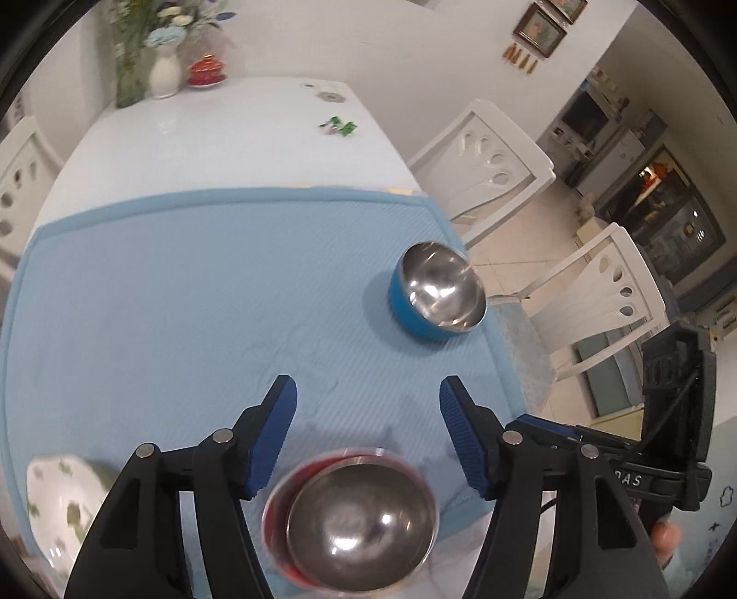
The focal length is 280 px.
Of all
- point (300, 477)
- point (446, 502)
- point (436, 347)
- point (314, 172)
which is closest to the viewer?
point (300, 477)

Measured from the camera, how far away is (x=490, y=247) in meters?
1.75

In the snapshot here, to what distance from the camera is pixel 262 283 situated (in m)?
0.30

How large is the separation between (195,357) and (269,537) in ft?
0.60

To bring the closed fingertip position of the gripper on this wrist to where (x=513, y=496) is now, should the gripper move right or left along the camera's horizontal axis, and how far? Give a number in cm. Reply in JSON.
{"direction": "right", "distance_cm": 3.8}

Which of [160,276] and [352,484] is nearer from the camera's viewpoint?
[352,484]

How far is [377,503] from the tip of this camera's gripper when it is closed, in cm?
13.2

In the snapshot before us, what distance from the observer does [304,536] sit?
153 millimetres

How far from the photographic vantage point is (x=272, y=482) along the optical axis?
0.22 m

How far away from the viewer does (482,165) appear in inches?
25.67

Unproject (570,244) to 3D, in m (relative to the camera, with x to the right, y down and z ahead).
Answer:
(2.201, -0.674, 2.402)

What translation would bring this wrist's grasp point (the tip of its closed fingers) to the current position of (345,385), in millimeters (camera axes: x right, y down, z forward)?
(-20, 46, 153)

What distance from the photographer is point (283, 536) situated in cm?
14.5

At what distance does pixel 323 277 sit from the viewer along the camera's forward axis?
33.4cm

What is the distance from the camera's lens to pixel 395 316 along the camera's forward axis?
1.117ft

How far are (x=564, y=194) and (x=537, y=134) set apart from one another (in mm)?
3050

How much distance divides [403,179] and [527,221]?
226.2 cm

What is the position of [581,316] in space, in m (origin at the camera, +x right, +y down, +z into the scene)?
(0.719, 0.030, 0.747)

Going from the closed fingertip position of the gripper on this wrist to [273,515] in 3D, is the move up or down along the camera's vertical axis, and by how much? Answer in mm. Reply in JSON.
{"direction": "down", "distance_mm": 108}

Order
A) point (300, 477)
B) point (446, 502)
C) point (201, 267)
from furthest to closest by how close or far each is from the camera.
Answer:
point (201, 267) > point (446, 502) > point (300, 477)

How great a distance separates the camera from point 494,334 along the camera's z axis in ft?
1.24

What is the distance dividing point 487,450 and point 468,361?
0.29 m

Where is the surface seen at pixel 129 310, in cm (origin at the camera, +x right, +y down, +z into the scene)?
(-26.4, 0.3, 23.4)

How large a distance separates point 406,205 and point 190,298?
0.35 metres

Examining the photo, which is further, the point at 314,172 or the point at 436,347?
the point at 314,172

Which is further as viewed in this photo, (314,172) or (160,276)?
(314,172)

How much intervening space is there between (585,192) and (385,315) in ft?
16.77
